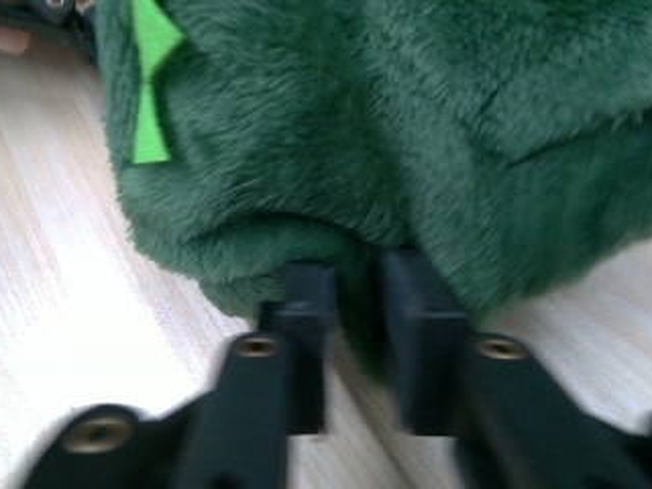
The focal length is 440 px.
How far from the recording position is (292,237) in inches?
3.37

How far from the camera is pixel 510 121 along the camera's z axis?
0.088 metres

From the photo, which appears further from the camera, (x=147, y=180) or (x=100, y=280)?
(x=100, y=280)

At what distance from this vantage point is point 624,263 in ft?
0.404

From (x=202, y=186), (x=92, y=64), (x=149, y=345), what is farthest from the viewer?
(x=92, y=64)

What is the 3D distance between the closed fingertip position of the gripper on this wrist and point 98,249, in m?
0.083

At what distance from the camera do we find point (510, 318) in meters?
0.118

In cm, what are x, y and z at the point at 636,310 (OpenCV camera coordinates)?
(8.0, 1.7, 11.7)

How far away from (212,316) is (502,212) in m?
0.082

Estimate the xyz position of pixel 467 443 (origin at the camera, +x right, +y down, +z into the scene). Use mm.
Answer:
(21, 29, 66)

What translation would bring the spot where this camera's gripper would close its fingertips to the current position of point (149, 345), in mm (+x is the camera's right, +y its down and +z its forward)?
(-54, 22, 11)

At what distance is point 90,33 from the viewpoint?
0.137m

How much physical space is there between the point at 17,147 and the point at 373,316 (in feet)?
0.523

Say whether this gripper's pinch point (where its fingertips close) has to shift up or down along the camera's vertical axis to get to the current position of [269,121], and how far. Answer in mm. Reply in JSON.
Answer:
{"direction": "up", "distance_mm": 32}

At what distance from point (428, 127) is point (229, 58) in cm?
4.3

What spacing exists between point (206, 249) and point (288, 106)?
0.033 m

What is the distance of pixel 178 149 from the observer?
0.284 ft

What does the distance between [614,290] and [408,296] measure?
77 mm

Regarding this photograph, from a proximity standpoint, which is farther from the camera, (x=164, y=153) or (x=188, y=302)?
(x=188, y=302)

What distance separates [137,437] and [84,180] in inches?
5.06

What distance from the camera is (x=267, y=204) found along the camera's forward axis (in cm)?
8.1

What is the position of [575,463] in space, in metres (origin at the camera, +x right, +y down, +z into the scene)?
(0.026, 0.023, 0.047)

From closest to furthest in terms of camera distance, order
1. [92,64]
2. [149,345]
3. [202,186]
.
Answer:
1. [202,186]
2. [149,345]
3. [92,64]

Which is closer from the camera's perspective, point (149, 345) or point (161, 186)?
point (161, 186)

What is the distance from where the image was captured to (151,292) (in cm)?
13.1

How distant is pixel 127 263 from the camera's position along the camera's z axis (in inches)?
5.40

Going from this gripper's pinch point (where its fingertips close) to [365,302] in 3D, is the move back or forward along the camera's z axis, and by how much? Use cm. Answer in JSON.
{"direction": "back", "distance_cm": 2.2}
